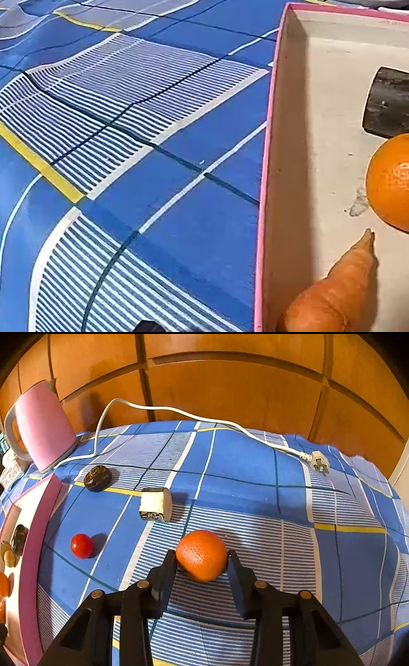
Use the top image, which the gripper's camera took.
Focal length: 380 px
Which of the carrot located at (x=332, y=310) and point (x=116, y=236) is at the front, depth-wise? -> The carrot located at (x=332, y=310)
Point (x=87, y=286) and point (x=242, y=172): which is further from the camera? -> Point (x=242, y=172)
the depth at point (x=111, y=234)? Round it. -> ~16cm
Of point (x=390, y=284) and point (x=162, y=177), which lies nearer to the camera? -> Point (x=390, y=284)
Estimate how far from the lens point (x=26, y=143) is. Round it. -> ~22cm
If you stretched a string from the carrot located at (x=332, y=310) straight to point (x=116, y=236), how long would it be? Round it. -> ~10cm
